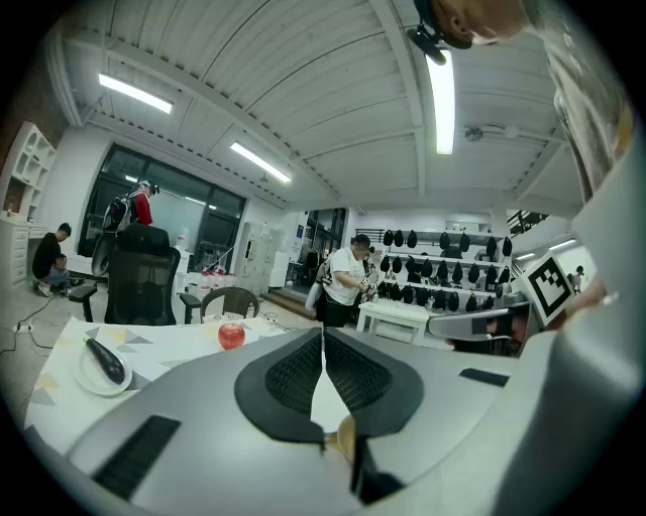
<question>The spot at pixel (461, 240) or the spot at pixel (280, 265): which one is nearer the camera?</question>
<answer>spot at pixel (461, 240)</answer>
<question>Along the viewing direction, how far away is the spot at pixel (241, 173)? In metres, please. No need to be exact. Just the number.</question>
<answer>3.2</answer>
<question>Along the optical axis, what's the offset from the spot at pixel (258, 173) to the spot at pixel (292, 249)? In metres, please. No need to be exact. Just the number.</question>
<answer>2.1</answer>
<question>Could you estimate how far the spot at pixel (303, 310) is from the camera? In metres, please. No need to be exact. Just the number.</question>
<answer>3.0</answer>
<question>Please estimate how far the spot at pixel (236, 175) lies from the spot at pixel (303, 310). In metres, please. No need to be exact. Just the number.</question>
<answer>3.6</answer>
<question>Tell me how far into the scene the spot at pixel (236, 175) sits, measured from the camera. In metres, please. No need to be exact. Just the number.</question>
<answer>3.2</answer>
